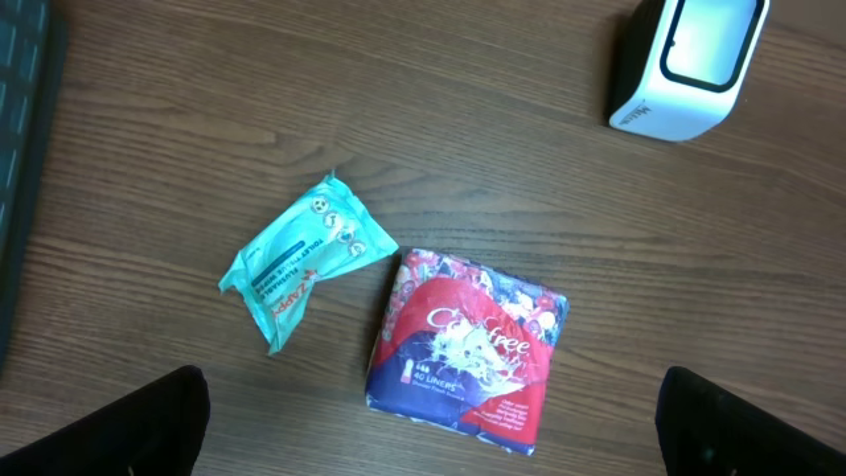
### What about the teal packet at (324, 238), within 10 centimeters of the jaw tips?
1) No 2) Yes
1

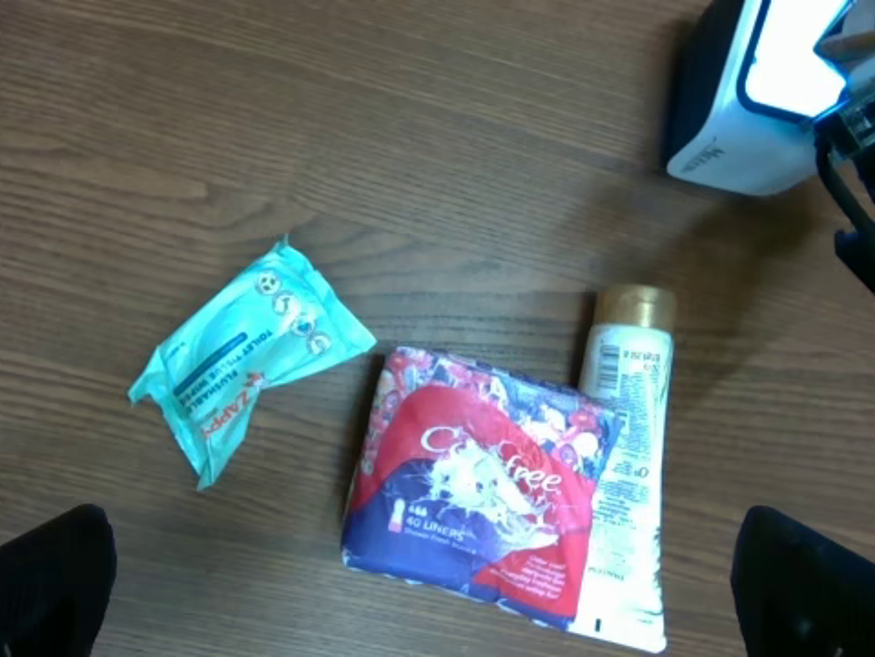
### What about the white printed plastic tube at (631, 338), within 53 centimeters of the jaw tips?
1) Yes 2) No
1

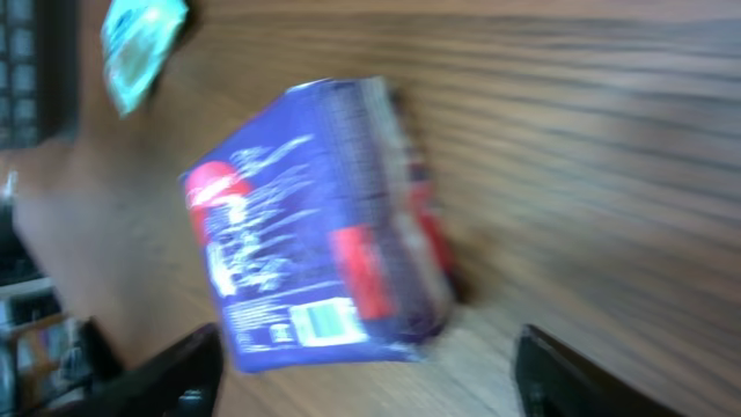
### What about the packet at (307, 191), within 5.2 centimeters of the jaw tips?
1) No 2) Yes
1

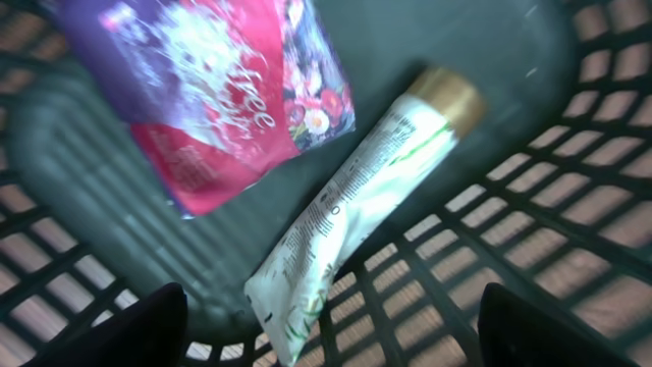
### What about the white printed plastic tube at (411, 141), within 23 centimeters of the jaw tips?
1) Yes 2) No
1

